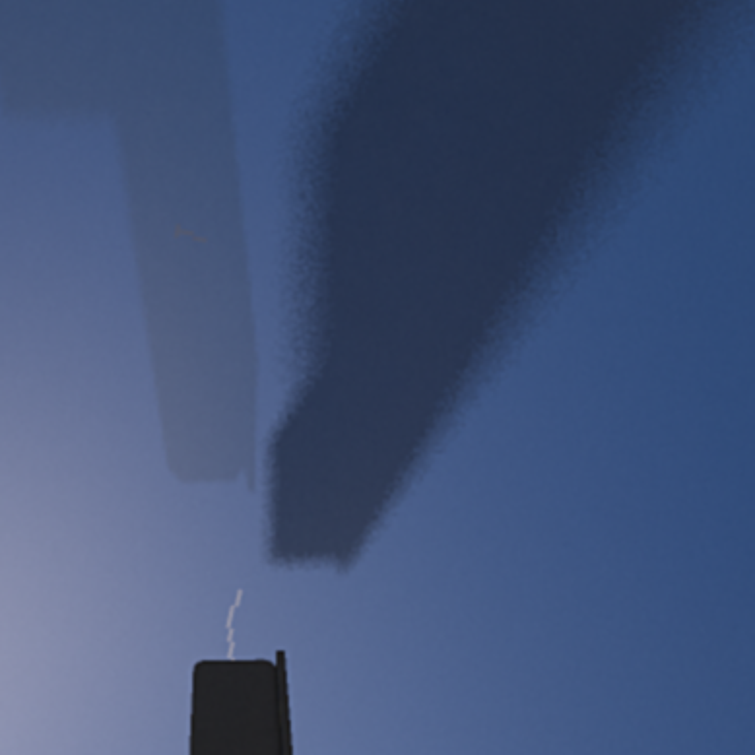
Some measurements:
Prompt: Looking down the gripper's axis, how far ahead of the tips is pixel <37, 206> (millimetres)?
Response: Estimated 17 millimetres.

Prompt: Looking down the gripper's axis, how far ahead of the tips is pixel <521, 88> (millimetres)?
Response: Estimated 18 millimetres.

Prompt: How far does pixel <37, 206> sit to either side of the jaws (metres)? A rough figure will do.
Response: About 0.06 metres left.

